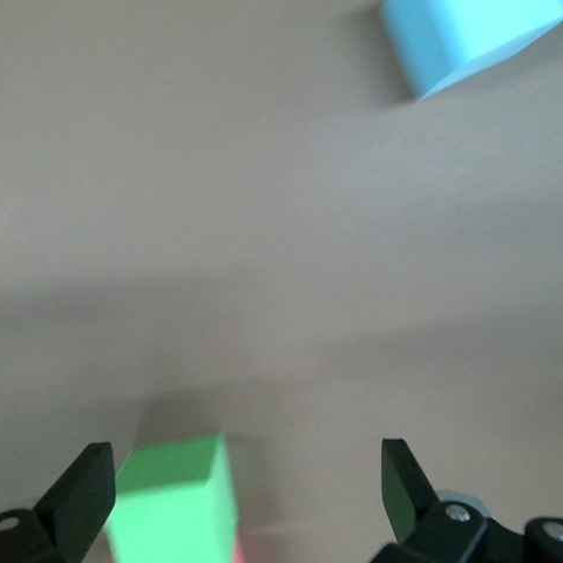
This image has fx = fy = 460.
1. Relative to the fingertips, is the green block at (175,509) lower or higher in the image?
Lower
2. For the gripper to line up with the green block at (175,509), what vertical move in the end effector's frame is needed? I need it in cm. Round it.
Down 7cm
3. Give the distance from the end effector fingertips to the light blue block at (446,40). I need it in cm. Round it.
Roughly 21cm
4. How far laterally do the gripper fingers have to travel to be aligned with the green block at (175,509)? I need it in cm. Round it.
Left 4cm
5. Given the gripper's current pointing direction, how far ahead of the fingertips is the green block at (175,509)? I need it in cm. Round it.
Roughly 7cm
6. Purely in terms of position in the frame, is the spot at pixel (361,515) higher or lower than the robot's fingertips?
Lower
